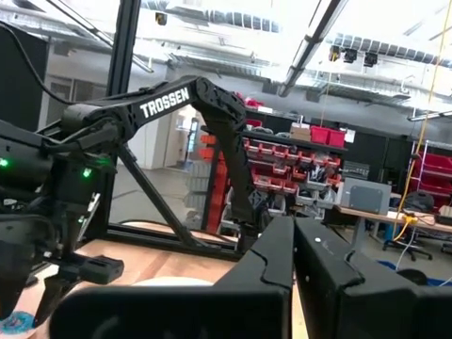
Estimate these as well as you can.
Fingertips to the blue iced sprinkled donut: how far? about 43.8cm
